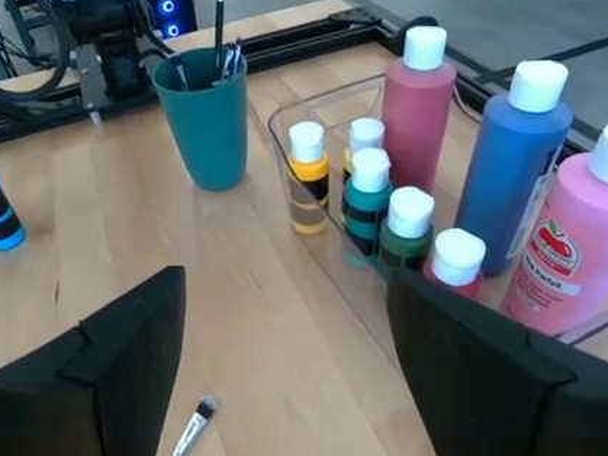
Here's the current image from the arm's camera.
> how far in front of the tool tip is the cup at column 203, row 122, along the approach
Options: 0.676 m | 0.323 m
0.323 m
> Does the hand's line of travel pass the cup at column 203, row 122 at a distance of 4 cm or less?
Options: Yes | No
No
